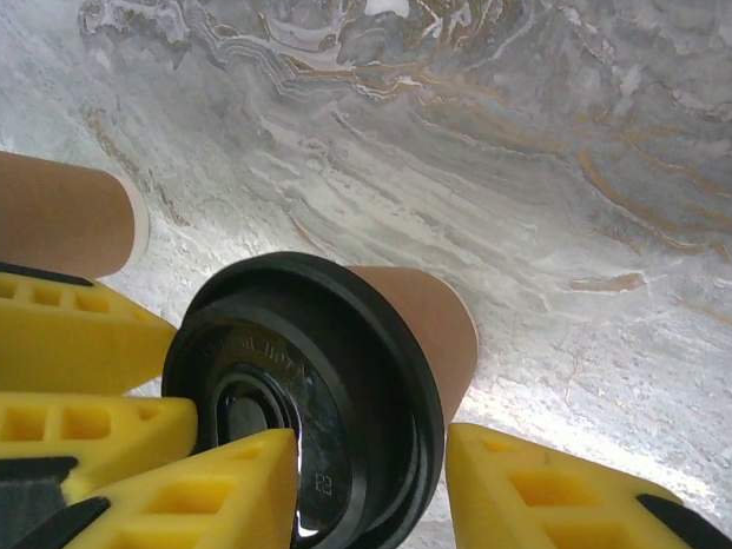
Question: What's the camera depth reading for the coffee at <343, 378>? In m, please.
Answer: 0.100 m, roughly.

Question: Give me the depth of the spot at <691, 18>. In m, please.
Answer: It's 0.148 m away.

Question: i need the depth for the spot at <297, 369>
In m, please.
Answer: The camera is 0.105 m from the spot at <297, 369>.

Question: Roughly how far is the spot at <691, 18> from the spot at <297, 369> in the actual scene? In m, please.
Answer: It comes to 0.166 m.

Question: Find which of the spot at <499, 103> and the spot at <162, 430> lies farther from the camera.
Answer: The spot at <499, 103> is the farther one.

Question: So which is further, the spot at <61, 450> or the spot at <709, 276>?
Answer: The spot at <709, 276> is farther.

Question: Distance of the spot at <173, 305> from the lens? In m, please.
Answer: 0.285 m from the camera.

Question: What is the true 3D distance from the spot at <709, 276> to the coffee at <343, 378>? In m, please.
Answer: Roughly 0.134 m in a straight line.

